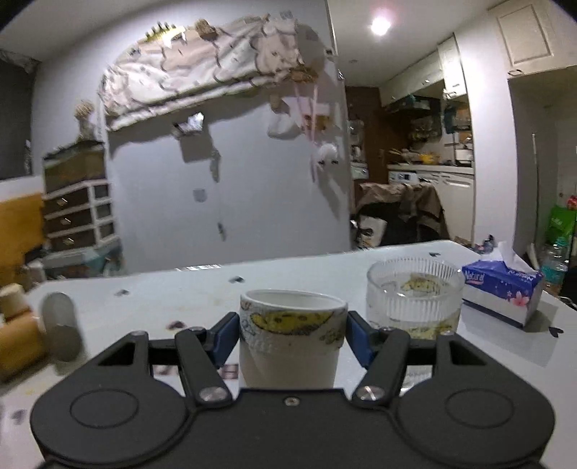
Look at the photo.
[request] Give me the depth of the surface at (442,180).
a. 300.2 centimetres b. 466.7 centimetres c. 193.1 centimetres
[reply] c
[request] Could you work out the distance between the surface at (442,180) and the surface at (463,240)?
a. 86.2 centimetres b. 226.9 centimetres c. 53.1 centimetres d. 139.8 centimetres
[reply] c
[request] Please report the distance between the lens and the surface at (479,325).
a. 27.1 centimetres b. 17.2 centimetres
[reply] a
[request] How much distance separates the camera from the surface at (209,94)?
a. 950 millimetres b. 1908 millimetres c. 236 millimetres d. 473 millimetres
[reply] a
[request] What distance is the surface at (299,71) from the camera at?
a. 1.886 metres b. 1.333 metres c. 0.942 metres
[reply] c
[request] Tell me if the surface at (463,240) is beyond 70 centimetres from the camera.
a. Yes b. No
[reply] a
